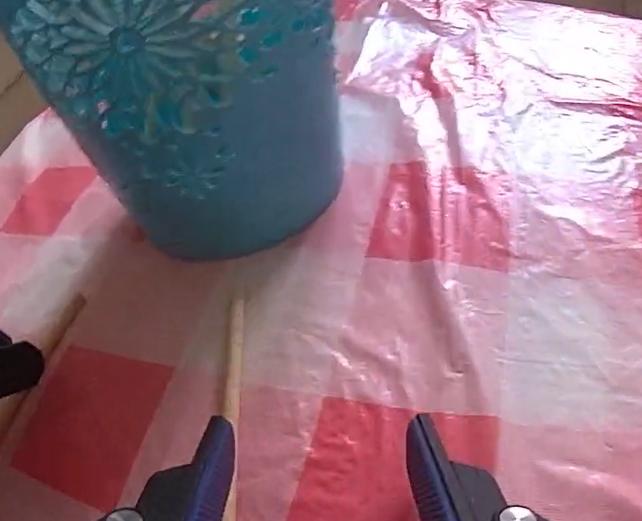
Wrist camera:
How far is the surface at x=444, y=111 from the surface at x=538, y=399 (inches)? Approx. 6.1 inches
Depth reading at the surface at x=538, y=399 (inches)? Approx. 5.1 inches
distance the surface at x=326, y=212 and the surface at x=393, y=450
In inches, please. Approx. 4.1 inches
